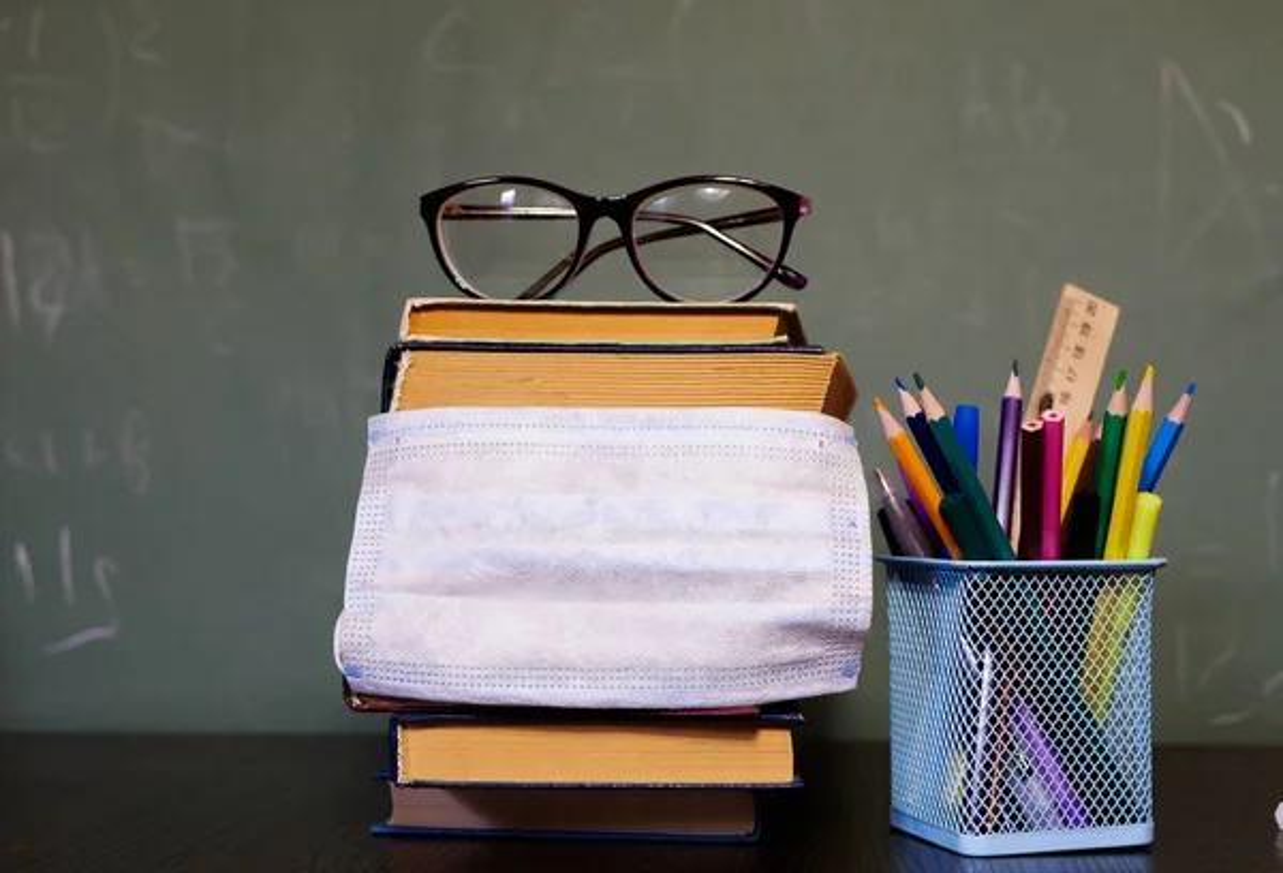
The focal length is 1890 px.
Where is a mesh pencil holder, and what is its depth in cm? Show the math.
Location: (1021, 702)
Endpoints: (1003, 561), (1038, 850)
Size in the image = sqrt((1038 - 1003)**2 + (850 - 561)**2) = 291 px
Actual size ~ 9.8 cm
Distance = focal length * actual size / size in the image = 1890 * 9.8 / 291 = 63.6 cm
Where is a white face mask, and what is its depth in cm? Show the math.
Location: (606, 559)
Endpoints: (349, 563), (871, 555)
Size in the image = sqrt((871 - 349)**2 + (563 - 555)**2) = 522 px
Actual size ~ 16.9 cm
Distance = focal length * actual size / size in the image = 1890 * 16.9 / 522 = 61.2 cm
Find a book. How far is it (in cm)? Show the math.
Location: (614, 375)
Endpoints: (388, 375), (854, 384)
Size in the image = sqrt((854 - 388)**2 + (384 - 375)**2) = 466 px
Actual size ~ 15.4 cm
Distance = focal length * actual size / size in the image = 1890 * 15.4 / 466 = 62.5 cm
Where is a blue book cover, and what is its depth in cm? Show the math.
Location: (576, 816)
Endpoints: (375, 824), (760, 816)
Size in the image = sqrt((760 - 375)**2 + (824 - 816)**2) = 385 px
Actual size ~ 13.0 cm
Distance = focal length * actual size / size in the image = 1890 * 13.0 / 385 = 63.8 cm
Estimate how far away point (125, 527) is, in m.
0.916
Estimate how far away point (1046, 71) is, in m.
0.908
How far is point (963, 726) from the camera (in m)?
0.638
